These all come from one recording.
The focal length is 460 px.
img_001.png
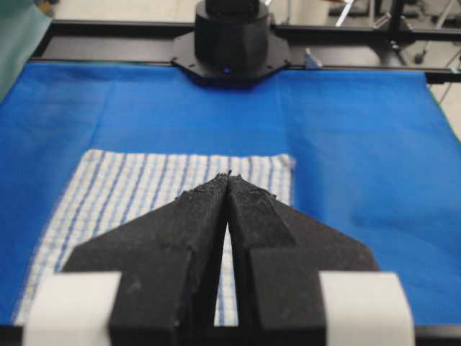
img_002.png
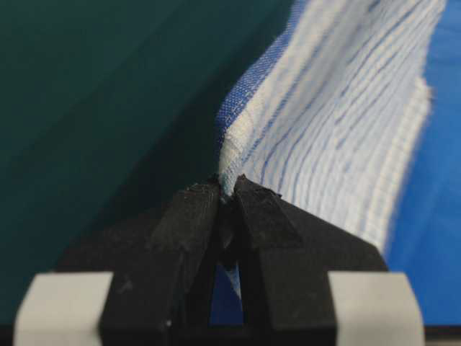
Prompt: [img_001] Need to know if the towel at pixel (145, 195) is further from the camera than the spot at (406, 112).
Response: Nope

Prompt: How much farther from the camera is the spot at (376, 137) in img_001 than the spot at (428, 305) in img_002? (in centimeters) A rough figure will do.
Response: 30 cm

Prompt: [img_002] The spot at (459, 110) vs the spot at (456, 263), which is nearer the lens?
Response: The spot at (456, 263)

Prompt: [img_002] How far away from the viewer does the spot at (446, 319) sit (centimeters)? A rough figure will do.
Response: 31 cm

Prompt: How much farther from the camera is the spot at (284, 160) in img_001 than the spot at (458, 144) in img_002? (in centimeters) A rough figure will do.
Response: 18 cm

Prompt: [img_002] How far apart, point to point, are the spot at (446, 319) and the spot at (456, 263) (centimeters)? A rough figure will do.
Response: 4 cm

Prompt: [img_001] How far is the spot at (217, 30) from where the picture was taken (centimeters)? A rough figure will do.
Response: 65 cm

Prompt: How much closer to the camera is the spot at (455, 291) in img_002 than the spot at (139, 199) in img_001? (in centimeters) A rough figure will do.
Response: 19 cm

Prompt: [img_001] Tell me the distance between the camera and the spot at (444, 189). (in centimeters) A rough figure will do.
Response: 54 cm

